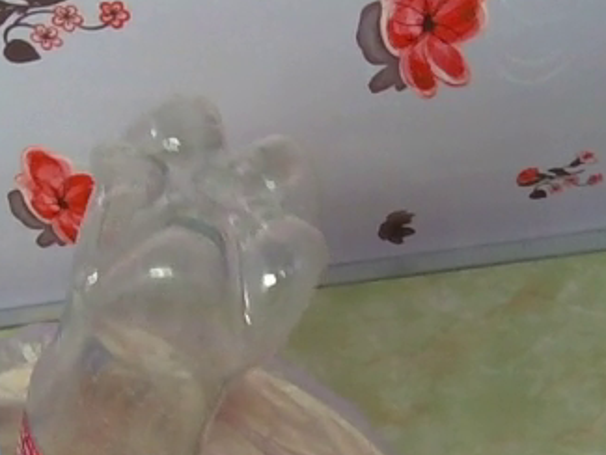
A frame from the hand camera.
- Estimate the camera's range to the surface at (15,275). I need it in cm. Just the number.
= 69.1
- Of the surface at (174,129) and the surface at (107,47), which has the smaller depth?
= surface at (174,129)
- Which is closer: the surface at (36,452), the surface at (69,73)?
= surface at (36,452)
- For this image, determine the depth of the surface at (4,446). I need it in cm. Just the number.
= 26.3
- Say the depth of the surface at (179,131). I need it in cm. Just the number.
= 16.2
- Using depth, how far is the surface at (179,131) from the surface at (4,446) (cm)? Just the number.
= 16.9
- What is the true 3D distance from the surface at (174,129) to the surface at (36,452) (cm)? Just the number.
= 12.0
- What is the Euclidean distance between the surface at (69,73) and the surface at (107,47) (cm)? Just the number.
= 3.8
